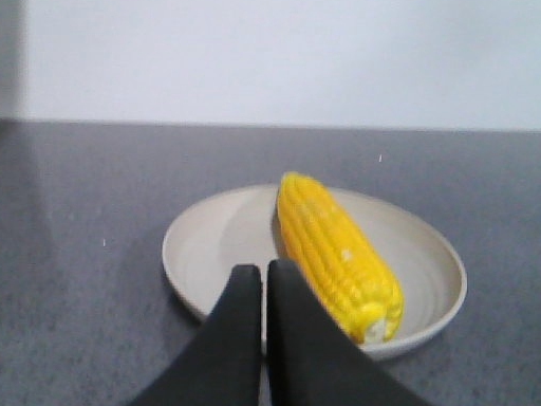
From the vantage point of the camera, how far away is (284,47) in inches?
25.52

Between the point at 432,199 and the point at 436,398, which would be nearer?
the point at 436,398

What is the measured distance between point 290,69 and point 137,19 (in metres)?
0.198

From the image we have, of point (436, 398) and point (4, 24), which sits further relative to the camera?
point (4, 24)

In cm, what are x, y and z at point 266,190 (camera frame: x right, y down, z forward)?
(-0.3, -1.0, 43.5)

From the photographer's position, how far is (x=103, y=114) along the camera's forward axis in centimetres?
65.8

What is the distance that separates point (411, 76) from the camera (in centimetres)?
68.3

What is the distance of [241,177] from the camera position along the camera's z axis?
52.2cm

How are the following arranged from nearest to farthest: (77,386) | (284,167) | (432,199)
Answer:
(77,386)
(432,199)
(284,167)

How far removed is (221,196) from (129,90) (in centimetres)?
30.6

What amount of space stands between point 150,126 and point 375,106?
0.298m

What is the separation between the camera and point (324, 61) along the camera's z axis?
2.171 feet

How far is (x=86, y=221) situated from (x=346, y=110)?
15.62 inches

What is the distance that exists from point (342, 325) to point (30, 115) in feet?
1.736

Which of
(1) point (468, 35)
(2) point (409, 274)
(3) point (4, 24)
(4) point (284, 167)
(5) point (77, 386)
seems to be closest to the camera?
(5) point (77, 386)

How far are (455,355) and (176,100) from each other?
475mm

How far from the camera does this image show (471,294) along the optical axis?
14.23 inches

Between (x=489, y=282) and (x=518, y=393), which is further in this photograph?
(x=489, y=282)

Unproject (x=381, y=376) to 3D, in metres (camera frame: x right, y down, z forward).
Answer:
(0.015, 0.024, 0.074)

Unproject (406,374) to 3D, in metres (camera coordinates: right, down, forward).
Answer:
(0.072, 0.091, 0.288)

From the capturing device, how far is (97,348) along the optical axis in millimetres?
289

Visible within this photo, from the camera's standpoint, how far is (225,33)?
633 mm

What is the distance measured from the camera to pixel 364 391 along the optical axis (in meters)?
0.069
